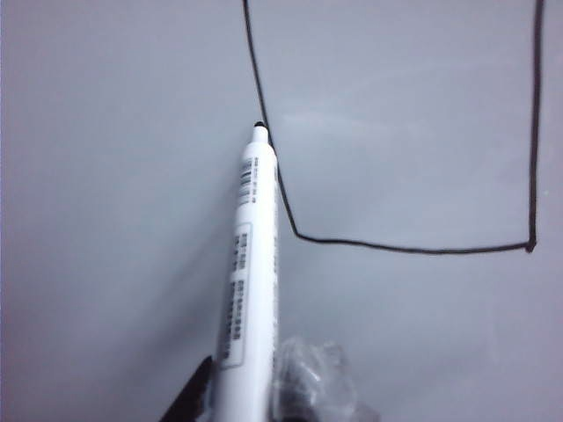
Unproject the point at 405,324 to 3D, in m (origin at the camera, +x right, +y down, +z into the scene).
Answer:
(0.055, 0.054, 0.188)

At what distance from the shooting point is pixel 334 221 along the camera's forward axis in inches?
6.96

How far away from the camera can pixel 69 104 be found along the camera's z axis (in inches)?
7.22

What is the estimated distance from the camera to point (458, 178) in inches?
6.15

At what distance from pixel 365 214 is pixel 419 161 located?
3.2 centimetres

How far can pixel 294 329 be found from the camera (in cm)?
20.6

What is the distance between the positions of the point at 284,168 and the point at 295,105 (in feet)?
0.088

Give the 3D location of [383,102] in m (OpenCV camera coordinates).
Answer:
(0.037, -0.041, 0.152)

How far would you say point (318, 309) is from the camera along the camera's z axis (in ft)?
0.650

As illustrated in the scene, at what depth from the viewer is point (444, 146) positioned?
153mm

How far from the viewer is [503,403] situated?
19.0 cm

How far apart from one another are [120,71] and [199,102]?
0.037 m

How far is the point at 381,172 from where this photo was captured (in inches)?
6.41

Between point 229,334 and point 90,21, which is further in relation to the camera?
point 90,21

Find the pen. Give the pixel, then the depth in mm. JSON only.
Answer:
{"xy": [248, 265], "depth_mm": 107}

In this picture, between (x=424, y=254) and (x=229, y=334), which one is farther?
(x=424, y=254)

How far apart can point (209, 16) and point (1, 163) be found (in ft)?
0.457
